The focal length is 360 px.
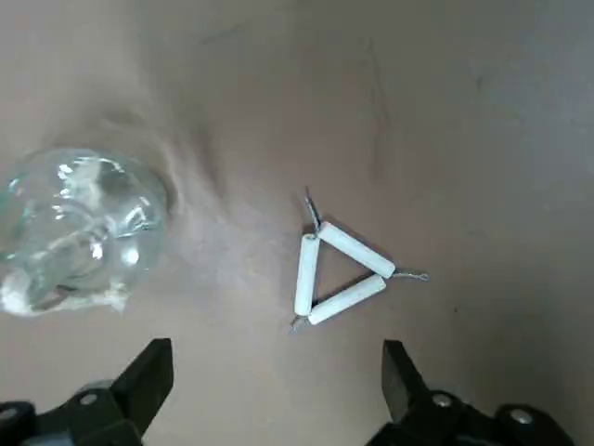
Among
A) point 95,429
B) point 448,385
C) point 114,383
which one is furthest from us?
point 448,385

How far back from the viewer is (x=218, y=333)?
25.2 cm

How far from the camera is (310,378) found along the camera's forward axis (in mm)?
272

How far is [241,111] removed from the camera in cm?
19.5

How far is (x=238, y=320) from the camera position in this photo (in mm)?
248

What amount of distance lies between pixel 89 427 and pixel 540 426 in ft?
0.34

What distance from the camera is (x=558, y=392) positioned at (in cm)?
28.7

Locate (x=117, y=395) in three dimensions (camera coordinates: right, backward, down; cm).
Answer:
(-5.4, -10.6, 4.9)

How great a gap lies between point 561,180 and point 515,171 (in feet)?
0.10

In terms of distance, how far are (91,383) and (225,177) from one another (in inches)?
7.54

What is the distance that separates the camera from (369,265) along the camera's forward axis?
0.23 meters

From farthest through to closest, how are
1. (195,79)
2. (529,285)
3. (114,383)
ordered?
(529,285)
(195,79)
(114,383)

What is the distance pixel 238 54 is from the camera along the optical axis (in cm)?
18.4

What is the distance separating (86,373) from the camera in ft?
0.86

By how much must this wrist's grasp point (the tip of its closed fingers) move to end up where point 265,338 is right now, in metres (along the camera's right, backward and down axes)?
(-0.015, -0.100, 0.028)

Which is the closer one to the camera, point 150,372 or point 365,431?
point 150,372

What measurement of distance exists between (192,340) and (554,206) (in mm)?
255

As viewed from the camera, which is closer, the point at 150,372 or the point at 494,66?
the point at 150,372

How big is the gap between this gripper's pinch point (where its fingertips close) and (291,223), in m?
0.09

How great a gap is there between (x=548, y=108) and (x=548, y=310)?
14.3 centimetres

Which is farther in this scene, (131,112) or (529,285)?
(529,285)

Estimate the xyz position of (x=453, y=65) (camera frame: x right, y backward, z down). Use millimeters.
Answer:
(82, -189, -86)

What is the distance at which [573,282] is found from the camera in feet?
0.81

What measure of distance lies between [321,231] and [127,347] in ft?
0.53

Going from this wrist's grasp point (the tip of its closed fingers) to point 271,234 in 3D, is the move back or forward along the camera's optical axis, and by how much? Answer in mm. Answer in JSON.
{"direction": "forward", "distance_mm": 68}

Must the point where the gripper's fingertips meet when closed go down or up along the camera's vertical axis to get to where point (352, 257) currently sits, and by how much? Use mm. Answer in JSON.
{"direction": "up", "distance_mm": 32}

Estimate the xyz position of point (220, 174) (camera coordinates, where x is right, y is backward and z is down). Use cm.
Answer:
(-4.5, -20.8, -3.1)
